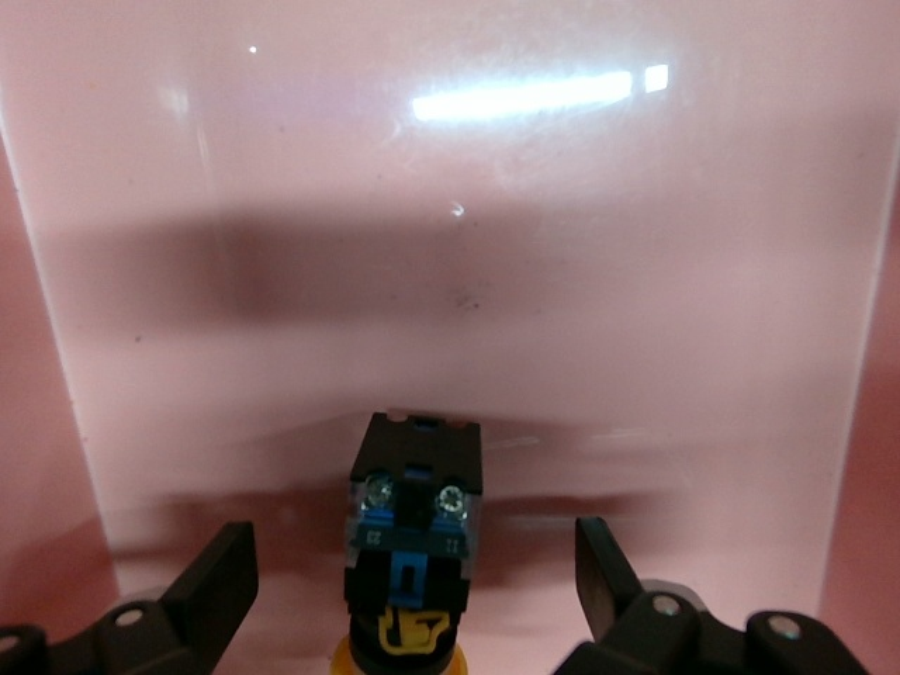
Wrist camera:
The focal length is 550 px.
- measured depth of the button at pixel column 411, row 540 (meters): 0.122
